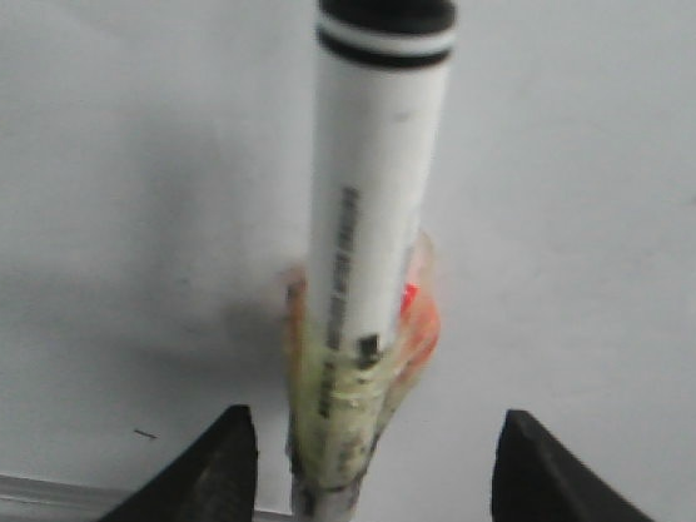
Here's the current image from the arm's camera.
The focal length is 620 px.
| fingertips to the marker at (384, 49) | 7.5 centimeters |
